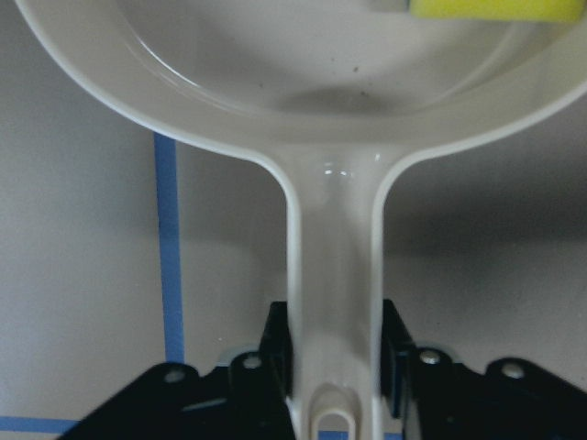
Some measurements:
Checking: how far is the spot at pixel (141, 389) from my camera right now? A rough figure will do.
roughly 10 cm
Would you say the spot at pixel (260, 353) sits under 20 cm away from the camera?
yes
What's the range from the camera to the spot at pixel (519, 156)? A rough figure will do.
roughly 20 cm
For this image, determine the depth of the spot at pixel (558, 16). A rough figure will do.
roughly 16 cm
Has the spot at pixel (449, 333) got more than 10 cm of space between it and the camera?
yes
